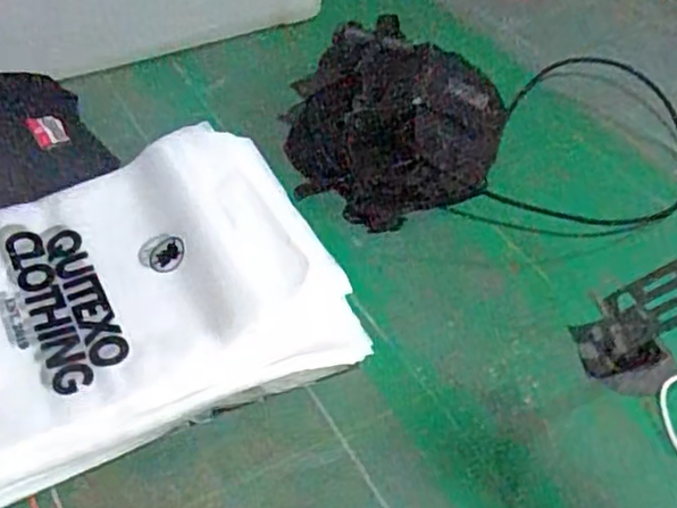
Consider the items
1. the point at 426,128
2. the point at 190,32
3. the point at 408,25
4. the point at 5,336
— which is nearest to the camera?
the point at 5,336

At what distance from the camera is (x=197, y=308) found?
0.620 meters

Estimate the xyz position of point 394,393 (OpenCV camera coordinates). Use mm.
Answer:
(49, 122, 630)

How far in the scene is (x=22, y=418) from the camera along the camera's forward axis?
55.5 centimetres

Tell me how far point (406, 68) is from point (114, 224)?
368mm

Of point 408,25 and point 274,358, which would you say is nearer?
point 274,358

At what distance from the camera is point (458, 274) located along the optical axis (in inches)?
29.13

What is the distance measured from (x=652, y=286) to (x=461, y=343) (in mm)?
168

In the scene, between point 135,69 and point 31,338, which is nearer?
point 31,338

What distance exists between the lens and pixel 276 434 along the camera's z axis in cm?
59.3

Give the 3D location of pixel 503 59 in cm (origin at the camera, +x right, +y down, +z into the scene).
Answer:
(26.5, -31.2, 118.6)

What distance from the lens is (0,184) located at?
3.068 ft

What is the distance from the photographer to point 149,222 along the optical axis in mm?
693

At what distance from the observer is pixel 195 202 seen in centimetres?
70.3

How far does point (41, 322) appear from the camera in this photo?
2.050 ft

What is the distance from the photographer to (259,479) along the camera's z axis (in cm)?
56.7

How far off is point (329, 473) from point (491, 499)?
0.415ft

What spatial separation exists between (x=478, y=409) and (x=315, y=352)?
0.149 metres

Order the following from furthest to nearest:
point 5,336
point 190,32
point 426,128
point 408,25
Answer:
point 408,25
point 190,32
point 426,128
point 5,336

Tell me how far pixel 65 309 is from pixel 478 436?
371 millimetres

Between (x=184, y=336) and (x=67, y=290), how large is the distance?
128mm

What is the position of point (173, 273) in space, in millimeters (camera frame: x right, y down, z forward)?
(-150, 18, 654)

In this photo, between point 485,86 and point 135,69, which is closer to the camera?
point 485,86
